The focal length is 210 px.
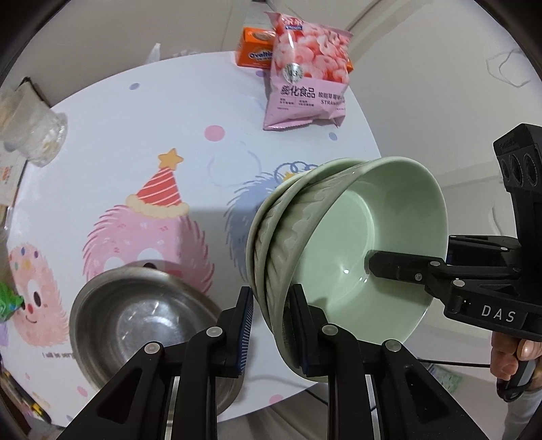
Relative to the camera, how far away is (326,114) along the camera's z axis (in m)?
0.256

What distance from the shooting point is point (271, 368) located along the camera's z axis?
0.258m

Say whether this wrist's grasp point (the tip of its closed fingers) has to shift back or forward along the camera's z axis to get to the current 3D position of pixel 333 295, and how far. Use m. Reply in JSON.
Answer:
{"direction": "forward", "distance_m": 0.020}

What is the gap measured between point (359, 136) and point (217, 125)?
24.6 cm

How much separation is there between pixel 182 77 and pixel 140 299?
303 millimetres

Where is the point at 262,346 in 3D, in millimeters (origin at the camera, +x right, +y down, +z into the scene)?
(-14, 148, 253)

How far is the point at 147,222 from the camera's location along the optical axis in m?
0.208

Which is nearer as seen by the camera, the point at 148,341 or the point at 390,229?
the point at 390,229

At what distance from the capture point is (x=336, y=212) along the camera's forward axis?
0.454ft

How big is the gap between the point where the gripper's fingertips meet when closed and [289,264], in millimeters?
60

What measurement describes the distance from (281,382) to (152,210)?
30.0 centimetres

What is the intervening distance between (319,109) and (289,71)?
0.225 feet

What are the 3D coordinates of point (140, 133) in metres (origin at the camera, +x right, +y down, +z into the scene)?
(-0.166, -0.129, 0.200)

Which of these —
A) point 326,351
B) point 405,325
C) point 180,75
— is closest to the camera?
point 326,351

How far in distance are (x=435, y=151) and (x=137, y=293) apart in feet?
2.872

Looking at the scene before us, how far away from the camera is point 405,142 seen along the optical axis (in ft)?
2.059

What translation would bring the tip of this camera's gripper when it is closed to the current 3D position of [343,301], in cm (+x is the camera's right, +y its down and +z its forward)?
(5.5, 1.6, 2.0)

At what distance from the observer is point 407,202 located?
12.5 cm

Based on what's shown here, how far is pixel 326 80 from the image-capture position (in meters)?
0.211

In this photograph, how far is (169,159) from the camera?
216mm

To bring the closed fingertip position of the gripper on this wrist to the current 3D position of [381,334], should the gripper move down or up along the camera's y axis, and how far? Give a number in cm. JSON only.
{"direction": "down", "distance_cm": 3.9}

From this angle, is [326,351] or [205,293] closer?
[326,351]

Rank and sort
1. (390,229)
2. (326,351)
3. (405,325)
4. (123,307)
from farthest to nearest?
(123,307) → (390,229) → (405,325) → (326,351)

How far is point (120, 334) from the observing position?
0.580 ft

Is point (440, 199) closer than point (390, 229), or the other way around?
point (440, 199)

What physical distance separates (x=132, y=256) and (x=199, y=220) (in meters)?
0.091

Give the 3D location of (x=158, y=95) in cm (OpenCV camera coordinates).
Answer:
(-15.6, -19.2, 20.5)
